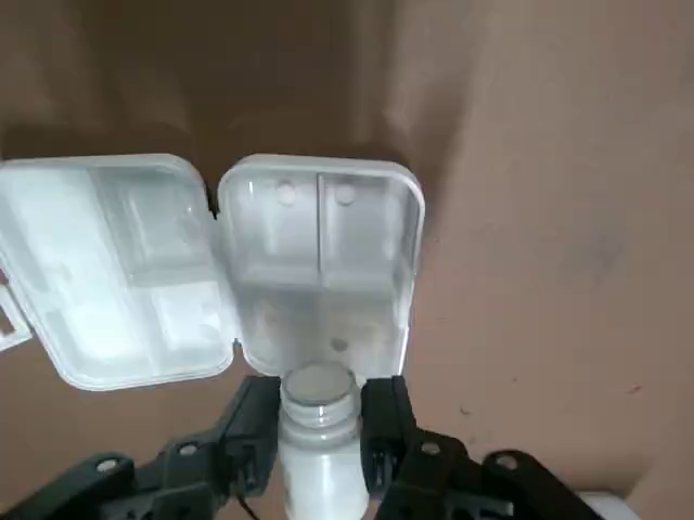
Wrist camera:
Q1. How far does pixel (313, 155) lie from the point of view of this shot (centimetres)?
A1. 16.0

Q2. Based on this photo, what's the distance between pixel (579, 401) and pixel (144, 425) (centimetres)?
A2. 26.7

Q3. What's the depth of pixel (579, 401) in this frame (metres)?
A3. 0.257

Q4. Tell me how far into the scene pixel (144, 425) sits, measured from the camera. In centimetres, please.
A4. 25.3

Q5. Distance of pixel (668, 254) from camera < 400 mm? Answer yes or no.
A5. Yes.

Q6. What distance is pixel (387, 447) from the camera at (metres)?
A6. 0.110

